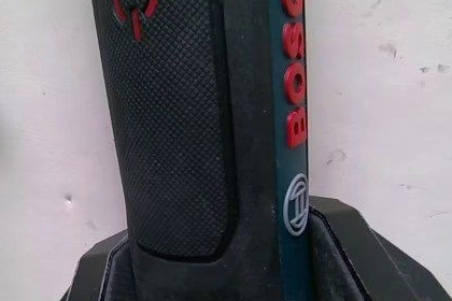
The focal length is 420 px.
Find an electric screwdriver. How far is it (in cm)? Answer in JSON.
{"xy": [199, 22], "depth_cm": 6.3}
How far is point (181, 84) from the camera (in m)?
0.07
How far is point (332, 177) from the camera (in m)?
0.10
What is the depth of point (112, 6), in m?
0.07
